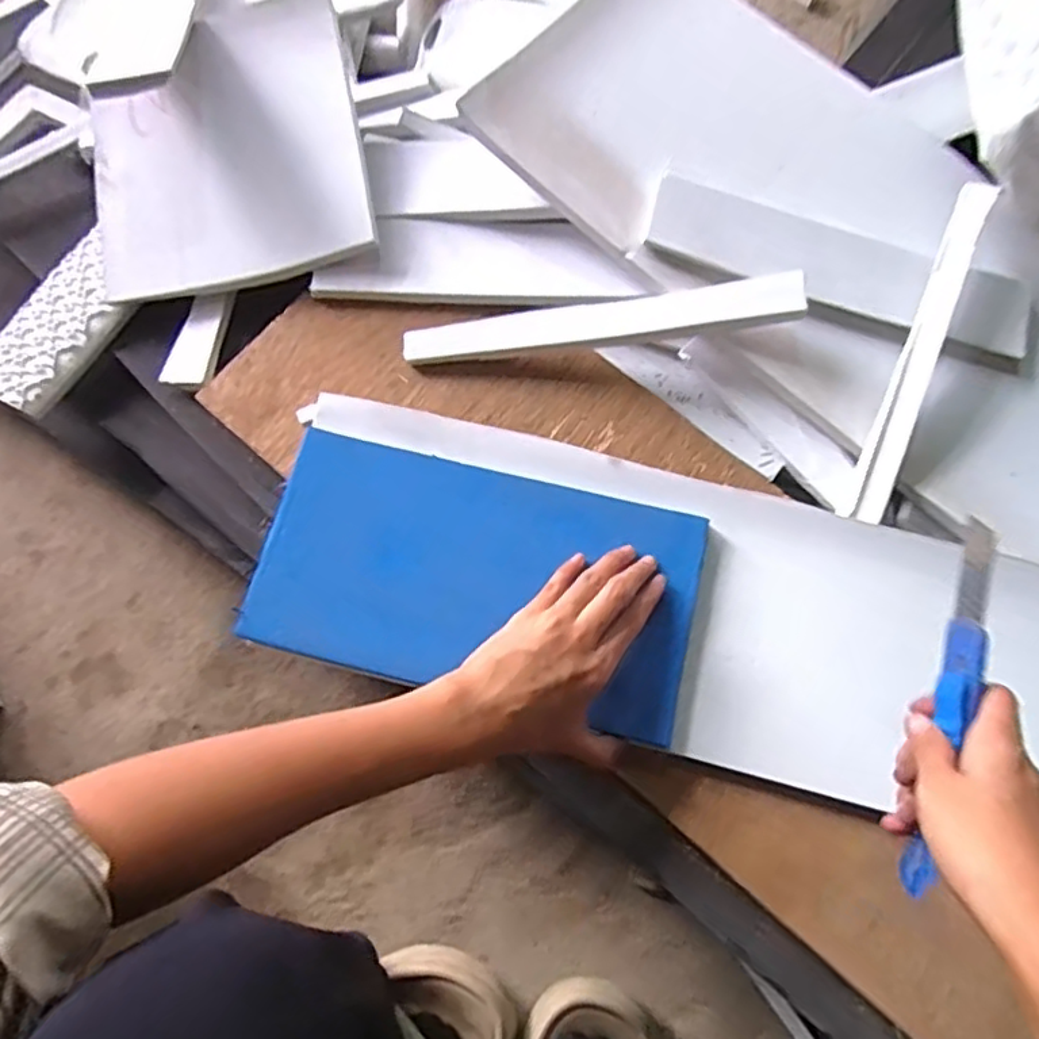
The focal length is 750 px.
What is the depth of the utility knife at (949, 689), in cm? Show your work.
Edges: (990, 530), (916, 899)
Real span parallel to the image plane: about 18.0 cm
Apparent span = sqrt((990 - 916)^2 + (899 - 530)^2) = 376 px
Distance from the camera = focal length * real span / apparent span = 750 * 18.0 / 376 = 35.9 cm
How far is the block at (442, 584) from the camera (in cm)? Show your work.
Edges: (268, 529), (689, 636)
Real span parallel to the image plane: about 29.2 cm
Apparent span = sqrt((689 - 268)^2 + (636 - 529)^2) = 434 px
Distance from the camera = focal length * real span / apparent span = 750 * 29.2 / 434 = 50.5 cm
